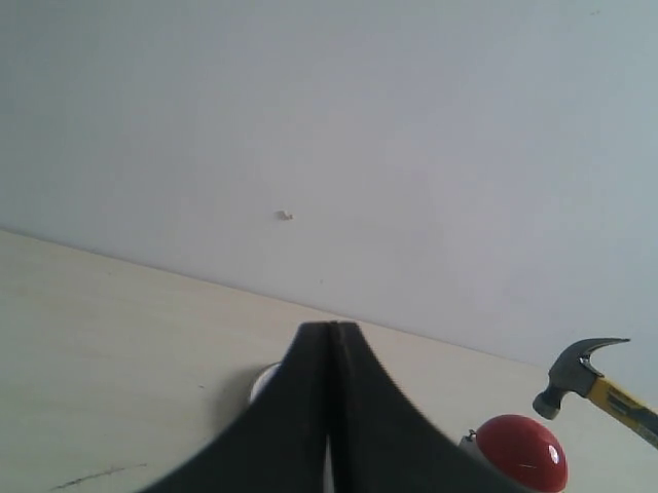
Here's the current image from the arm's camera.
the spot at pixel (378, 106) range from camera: 64 cm
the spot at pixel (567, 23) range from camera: 65 cm
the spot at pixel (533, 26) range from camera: 64 cm
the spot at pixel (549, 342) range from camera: 84 cm
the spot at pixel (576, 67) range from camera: 67 cm
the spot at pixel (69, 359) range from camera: 45 cm
